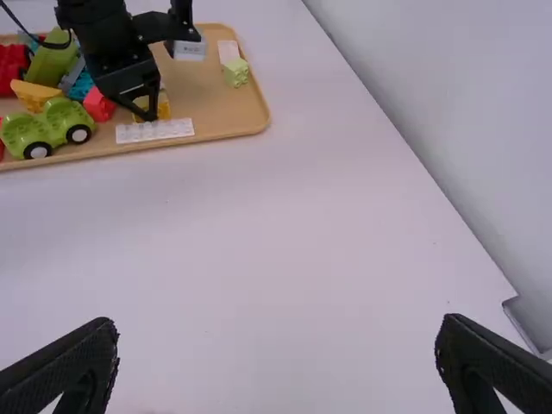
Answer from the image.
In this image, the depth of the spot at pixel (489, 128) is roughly 39.8 centimetres.
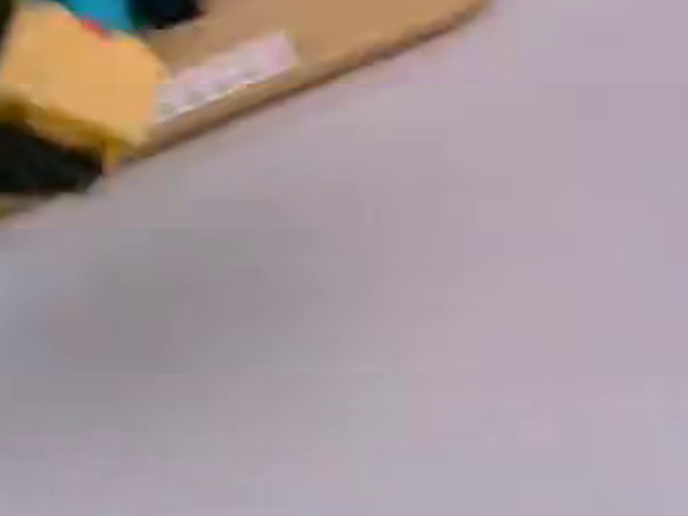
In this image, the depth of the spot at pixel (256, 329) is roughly 37.0 centimetres.
